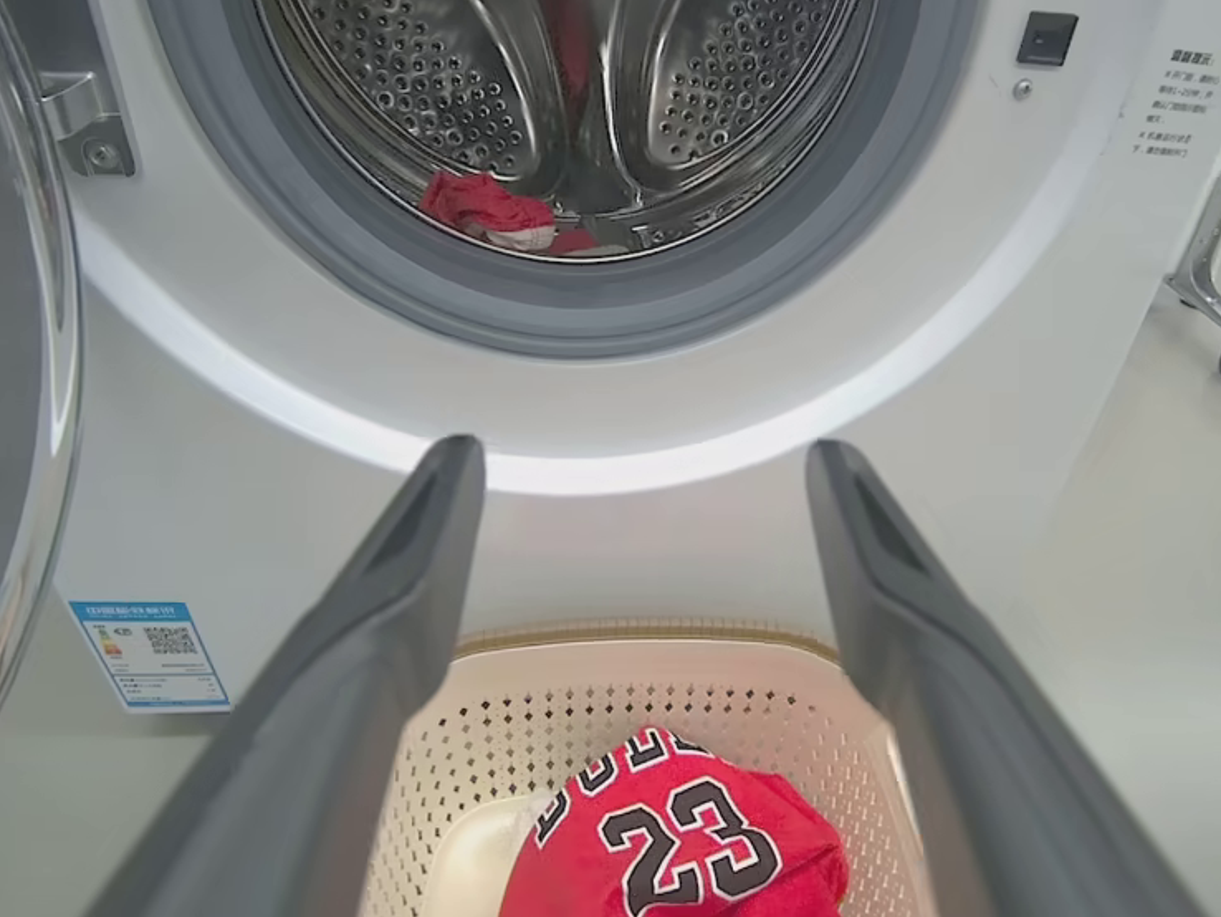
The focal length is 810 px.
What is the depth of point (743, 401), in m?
0.43
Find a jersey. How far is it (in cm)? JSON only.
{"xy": [684, 846], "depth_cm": 42.3}
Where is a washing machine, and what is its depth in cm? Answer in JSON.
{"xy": [257, 115], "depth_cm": 32.6}
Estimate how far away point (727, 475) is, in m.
0.43
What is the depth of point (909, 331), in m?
0.41
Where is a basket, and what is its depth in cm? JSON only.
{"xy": [545, 702], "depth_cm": 47.6}
